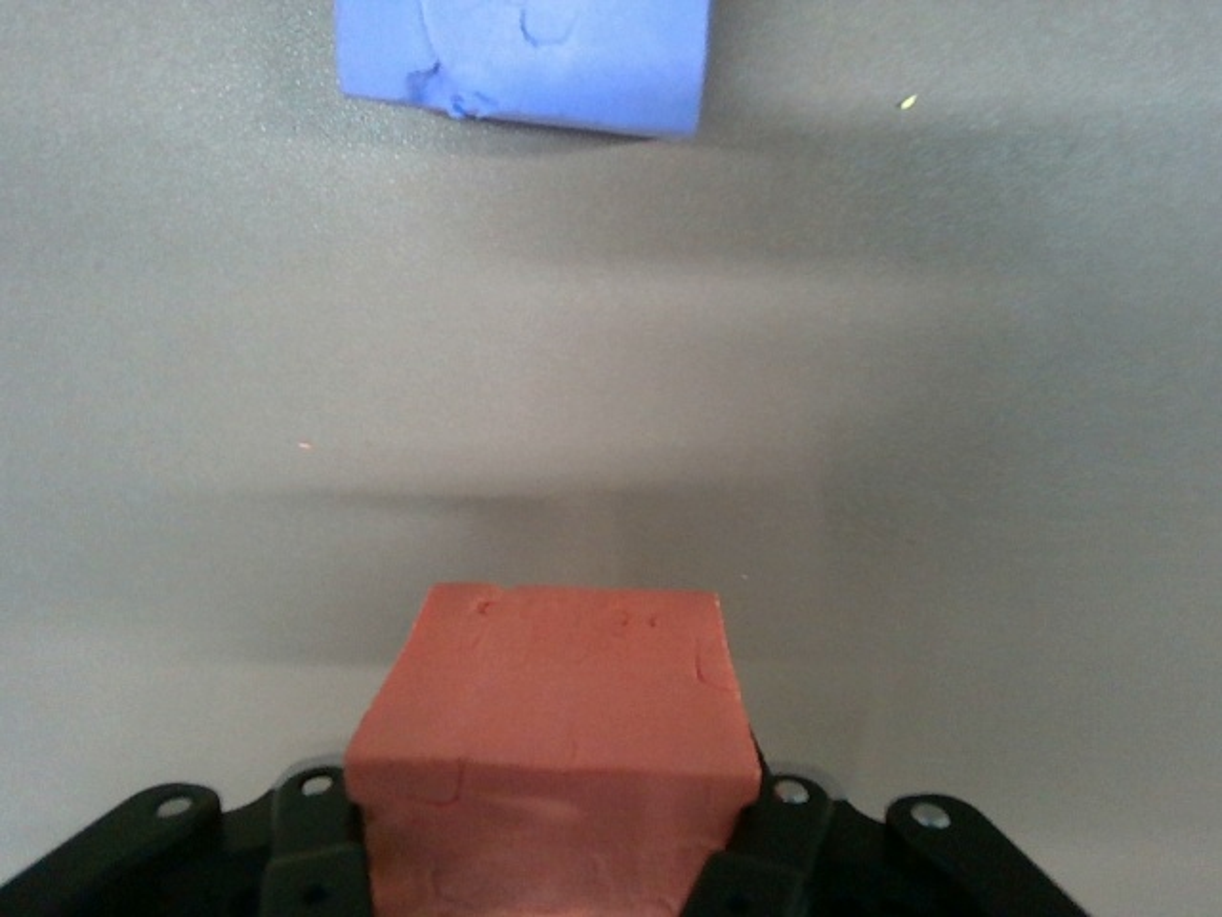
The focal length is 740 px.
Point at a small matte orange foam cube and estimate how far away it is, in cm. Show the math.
Pixel: (554, 759)
Opposite edges: (348, 750), (755, 750)
Size in the image = 755 - 348 = 407 px
Real size: about 6.1 cm
Distance = focal length * real size / size in the image = 740 * 6.1 / 407 = 11.1 cm
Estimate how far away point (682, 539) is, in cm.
22.7
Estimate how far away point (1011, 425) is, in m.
0.213
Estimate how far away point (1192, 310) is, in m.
0.199
